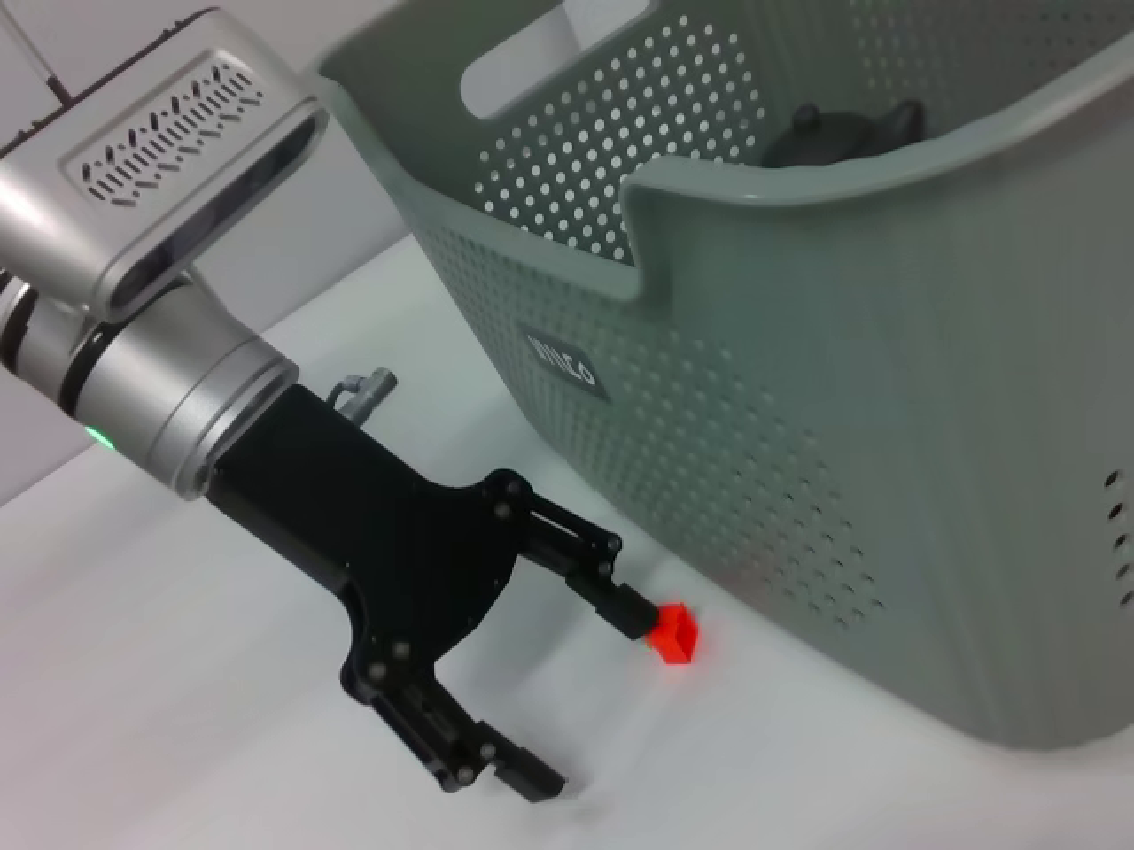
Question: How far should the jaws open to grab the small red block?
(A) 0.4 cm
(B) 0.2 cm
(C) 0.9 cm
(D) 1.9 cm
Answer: (D) 1.9 cm

